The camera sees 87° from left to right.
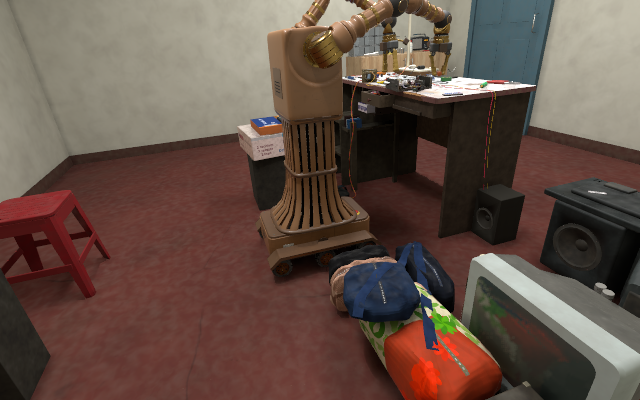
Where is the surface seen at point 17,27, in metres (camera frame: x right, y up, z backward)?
(-2.653, 1.513, -2.949)

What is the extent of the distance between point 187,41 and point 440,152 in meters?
2.736

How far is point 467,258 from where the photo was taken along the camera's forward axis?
5.413ft

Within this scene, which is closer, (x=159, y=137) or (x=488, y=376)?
(x=488, y=376)

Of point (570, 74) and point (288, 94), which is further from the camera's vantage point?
point (570, 74)

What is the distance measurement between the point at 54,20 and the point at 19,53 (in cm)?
42.2

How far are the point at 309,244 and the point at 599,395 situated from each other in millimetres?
1120

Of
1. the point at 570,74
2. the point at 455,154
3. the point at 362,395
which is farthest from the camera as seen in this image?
the point at 570,74

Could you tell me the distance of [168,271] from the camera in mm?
1707

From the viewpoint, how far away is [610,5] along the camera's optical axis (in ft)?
8.421

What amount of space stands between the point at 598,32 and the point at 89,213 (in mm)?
4126

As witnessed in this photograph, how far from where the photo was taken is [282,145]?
2124 millimetres

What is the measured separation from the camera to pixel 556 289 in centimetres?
88.6

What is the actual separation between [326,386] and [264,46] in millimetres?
3477

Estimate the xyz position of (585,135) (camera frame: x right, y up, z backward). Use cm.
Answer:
(230.6, 56.0, -291.9)

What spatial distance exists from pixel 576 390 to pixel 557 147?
2924mm

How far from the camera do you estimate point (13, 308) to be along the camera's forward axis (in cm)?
111.5

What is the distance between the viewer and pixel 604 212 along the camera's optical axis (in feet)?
4.174

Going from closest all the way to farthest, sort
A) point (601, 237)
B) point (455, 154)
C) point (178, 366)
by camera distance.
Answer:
point (178, 366) < point (601, 237) < point (455, 154)

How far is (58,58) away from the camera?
3.127 meters

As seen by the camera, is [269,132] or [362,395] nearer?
[362,395]

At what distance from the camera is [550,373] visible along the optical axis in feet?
2.678

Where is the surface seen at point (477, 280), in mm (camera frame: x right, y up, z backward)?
(476, -243, -1016)
